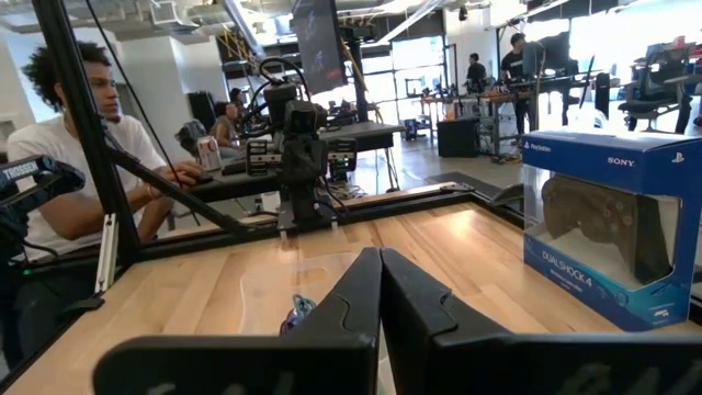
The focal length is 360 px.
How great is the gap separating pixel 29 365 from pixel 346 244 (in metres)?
0.473

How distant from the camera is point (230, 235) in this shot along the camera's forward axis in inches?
29.97

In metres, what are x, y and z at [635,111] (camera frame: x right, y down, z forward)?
(2.683, -0.828, 3.304)

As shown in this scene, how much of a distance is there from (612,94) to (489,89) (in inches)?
50.22

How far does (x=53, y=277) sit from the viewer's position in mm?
712

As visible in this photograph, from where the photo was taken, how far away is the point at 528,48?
12.262ft

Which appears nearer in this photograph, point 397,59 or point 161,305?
point 161,305

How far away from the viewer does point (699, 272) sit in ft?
1.260

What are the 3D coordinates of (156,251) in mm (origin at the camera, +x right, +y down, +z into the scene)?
(-402, 108, 737)

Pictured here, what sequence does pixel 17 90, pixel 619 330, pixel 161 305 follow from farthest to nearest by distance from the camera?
1. pixel 17 90
2. pixel 161 305
3. pixel 619 330

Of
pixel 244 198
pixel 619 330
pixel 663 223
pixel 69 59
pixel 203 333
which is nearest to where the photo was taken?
pixel 663 223

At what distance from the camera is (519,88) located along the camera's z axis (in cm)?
389.6

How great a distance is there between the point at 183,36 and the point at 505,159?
4377mm

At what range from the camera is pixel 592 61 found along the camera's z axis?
361.3cm

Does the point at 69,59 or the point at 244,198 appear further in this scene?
the point at 244,198

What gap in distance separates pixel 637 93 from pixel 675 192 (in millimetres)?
3988

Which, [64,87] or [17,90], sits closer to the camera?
[64,87]

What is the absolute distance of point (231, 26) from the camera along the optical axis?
4767mm

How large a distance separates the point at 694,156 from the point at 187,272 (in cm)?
70.8

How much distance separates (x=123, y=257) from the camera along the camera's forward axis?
2.342ft

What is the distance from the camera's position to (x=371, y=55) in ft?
16.501

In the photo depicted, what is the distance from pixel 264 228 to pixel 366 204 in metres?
0.238

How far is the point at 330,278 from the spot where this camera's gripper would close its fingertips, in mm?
458

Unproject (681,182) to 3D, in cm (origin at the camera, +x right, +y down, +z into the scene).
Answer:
(29.3, -1.5, 31.1)

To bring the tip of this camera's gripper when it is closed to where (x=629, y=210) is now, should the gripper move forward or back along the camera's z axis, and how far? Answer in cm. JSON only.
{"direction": "forward", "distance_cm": 23.1}

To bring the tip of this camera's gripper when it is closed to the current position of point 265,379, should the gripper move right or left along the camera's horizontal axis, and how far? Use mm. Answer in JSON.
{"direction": "left", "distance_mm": 19}

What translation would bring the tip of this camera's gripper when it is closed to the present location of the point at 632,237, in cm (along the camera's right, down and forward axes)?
(26.4, 1.8, 23.3)
